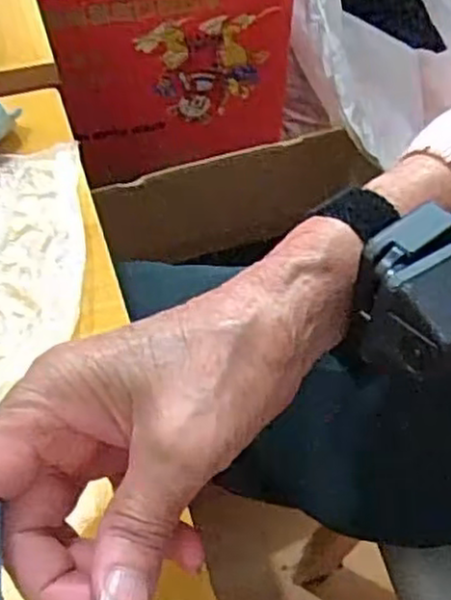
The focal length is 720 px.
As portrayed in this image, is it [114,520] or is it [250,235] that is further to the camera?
[250,235]

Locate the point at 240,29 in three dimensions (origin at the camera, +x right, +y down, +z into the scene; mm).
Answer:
(17, -284, 790)

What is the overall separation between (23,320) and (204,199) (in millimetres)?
451

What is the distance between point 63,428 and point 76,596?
0.049m

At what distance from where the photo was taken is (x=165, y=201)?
748 millimetres

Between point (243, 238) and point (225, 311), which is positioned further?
point (243, 238)

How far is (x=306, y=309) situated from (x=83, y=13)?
594mm

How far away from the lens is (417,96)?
98.6 centimetres

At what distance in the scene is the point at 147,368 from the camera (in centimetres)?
20.8

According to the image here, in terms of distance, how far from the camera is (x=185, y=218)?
769mm

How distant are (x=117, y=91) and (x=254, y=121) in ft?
0.560

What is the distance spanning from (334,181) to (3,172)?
0.458 m

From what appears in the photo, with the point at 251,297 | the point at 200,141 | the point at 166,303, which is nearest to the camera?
the point at 251,297

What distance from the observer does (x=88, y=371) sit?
205 millimetres

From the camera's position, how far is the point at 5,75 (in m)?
0.428

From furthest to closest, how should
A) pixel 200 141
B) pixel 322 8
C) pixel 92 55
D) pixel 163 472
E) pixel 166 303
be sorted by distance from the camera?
pixel 200 141
pixel 92 55
pixel 322 8
pixel 166 303
pixel 163 472

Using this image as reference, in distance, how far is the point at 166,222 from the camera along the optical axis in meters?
0.770

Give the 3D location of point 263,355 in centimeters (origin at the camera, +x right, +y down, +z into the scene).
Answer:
(1.2, 1.7, 21.6)

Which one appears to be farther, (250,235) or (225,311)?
(250,235)

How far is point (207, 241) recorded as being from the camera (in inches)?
31.88

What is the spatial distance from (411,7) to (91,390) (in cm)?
109.1

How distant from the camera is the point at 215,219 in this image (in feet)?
2.564

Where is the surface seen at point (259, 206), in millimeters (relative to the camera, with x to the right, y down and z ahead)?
(37, -98, 779)
